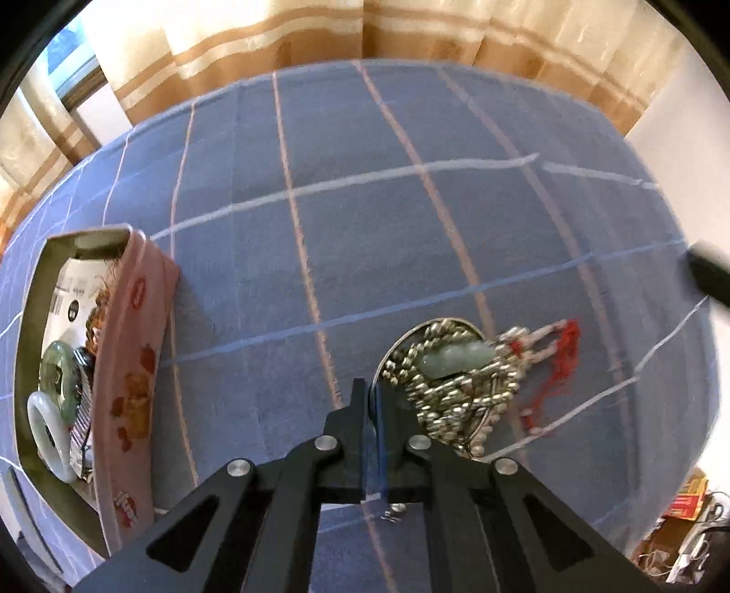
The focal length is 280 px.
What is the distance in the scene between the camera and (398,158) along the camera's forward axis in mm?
175

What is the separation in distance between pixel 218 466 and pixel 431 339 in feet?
0.427

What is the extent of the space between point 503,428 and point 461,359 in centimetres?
4.9

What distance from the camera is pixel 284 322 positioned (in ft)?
0.463

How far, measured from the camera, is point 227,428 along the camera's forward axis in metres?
0.123

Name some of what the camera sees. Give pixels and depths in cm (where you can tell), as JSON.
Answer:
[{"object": "small round metal dish", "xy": [388, 365], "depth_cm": 13.1}, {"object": "pale green jade pendant", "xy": [452, 358], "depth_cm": 12.7}, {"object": "open pink tin", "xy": [132, 365], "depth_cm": 10.8}, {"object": "green jade bangle", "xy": [57, 372]}, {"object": "blue checked cloth", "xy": [365, 228], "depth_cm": 15.9}, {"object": "red tassel", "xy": [564, 351], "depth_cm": 14.1}]

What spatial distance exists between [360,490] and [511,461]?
0.043 m

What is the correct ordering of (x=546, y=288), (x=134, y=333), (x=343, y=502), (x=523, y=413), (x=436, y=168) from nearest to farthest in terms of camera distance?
(x=343, y=502), (x=134, y=333), (x=523, y=413), (x=546, y=288), (x=436, y=168)

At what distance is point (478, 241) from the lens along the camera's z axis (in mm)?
159

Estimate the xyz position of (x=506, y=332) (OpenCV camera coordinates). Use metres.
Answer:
(0.076, 0.010, 0.141)

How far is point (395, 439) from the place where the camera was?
8.0 centimetres

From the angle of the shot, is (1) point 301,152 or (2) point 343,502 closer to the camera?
(2) point 343,502

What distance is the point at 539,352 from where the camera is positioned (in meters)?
0.140

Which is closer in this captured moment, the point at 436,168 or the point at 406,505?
the point at 406,505

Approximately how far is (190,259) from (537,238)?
0.228 meters

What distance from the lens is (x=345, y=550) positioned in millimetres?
107

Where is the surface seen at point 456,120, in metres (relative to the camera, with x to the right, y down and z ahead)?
(0.077, -0.168, 0.192)

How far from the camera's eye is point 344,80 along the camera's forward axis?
0.203 metres
